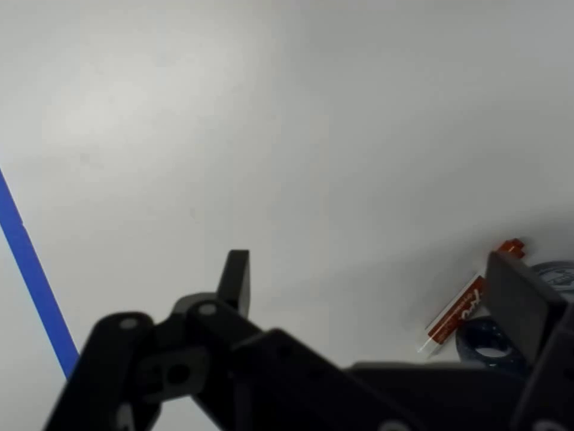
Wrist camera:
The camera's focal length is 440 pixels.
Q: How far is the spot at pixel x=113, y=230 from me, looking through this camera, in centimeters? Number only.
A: 40.3
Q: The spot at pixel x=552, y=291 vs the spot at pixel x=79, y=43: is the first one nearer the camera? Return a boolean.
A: true
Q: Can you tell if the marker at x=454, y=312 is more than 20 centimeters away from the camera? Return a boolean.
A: true
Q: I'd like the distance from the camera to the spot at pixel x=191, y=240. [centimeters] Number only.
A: 39.3
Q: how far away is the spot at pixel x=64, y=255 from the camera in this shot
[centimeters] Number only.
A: 41.5
